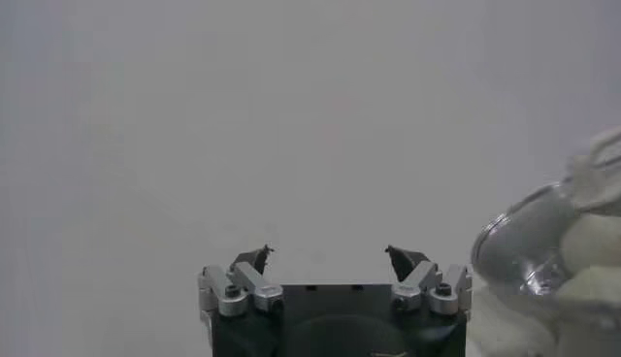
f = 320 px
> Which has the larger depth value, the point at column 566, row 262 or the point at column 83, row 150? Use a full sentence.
Between the point at column 566, row 262 and the point at column 83, row 150, the greater distance from the camera belongs to the point at column 83, row 150.
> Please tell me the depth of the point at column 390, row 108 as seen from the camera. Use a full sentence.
The camera sees the point at column 390, row 108 at a depth of 22.3 inches.
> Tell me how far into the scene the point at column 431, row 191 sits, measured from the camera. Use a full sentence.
The distance between the lens and the point at column 431, row 191 is 22.1 inches.
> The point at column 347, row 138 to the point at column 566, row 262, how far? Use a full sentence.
Going straight from the point at column 347, row 138 to the point at column 566, row 262 covers 13.7 inches.
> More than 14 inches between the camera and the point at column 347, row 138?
Yep
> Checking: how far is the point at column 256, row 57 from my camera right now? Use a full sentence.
From where the picture was taken, the point at column 256, row 57 is about 22.0 inches away.
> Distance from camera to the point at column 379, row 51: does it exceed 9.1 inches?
Yep
